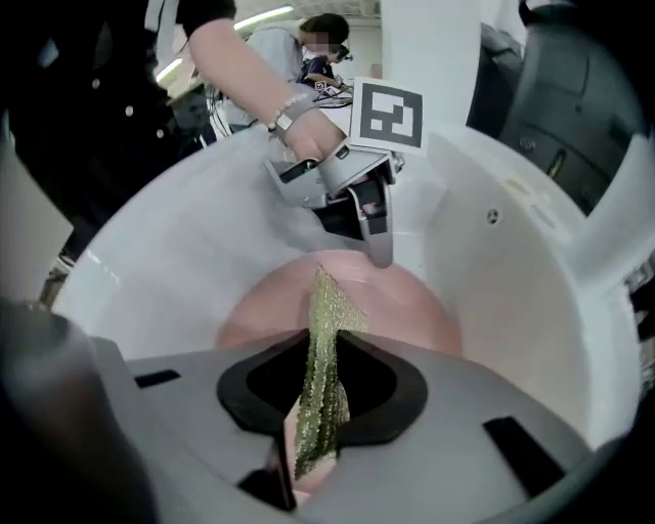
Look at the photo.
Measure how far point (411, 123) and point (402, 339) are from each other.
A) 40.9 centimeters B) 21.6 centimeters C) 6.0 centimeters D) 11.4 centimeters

B

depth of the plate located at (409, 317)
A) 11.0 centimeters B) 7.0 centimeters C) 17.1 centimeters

C

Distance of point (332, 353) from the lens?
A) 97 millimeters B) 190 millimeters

A

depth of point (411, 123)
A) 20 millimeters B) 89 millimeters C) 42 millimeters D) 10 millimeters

B

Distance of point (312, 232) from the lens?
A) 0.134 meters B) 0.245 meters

B

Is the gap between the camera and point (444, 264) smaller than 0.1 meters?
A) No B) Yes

A

